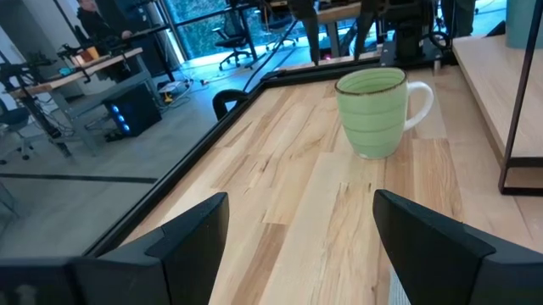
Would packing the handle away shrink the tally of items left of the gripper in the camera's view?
no

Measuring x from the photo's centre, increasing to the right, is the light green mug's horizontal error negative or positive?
positive

